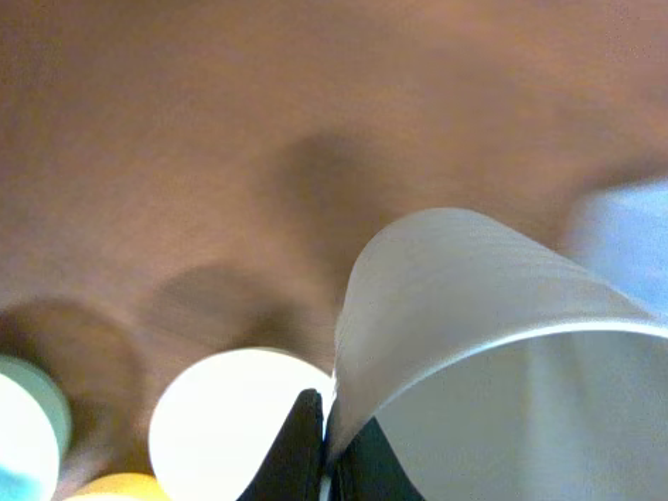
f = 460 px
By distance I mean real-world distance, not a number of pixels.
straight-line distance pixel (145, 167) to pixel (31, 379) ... 15 cm
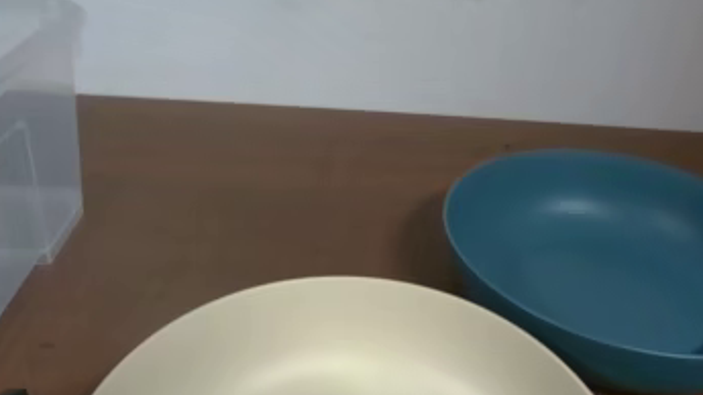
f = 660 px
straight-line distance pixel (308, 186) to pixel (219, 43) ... 19 cm
